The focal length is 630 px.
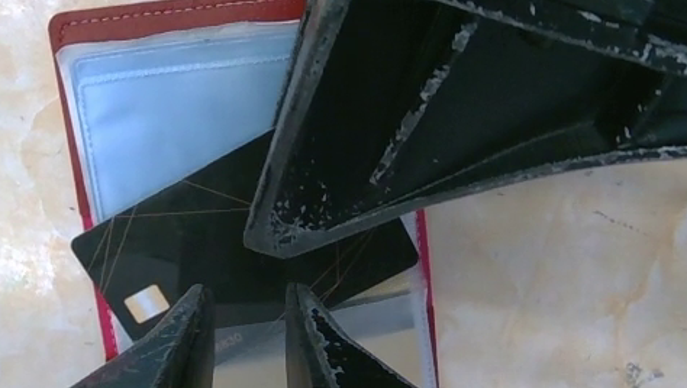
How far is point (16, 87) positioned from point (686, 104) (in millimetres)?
164

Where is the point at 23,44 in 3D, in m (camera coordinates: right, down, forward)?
(-0.091, -0.043, 0.170)

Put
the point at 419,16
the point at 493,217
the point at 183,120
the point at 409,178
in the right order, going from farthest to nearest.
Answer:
the point at 493,217
the point at 183,120
the point at 409,178
the point at 419,16

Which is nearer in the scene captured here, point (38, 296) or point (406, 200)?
point (406, 200)

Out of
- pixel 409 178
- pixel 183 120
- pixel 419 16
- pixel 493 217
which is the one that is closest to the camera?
pixel 419 16

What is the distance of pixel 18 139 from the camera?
17.2cm

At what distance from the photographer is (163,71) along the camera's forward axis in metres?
0.173

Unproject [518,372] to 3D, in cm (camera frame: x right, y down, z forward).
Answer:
(5.8, 6.1, 21.8)

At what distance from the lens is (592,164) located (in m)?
0.129

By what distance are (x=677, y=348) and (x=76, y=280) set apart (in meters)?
0.205

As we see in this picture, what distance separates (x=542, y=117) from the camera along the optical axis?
13.2cm

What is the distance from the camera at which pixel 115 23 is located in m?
0.173

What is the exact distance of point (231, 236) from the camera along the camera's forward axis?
179 mm

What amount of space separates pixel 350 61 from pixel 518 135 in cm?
3.9

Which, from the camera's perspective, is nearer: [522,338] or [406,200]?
[406,200]

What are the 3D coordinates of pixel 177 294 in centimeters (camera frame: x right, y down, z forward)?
(-4.9, 2.9, 17.8)

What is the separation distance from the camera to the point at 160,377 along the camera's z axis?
8.7 cm

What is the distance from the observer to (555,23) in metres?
0.106

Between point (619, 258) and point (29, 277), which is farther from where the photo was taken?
point (619, 258)

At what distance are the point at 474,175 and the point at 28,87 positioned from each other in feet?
0.413

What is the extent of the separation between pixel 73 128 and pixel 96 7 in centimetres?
3.5

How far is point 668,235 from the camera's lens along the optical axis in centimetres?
22.5

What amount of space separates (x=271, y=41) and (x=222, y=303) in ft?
0.255
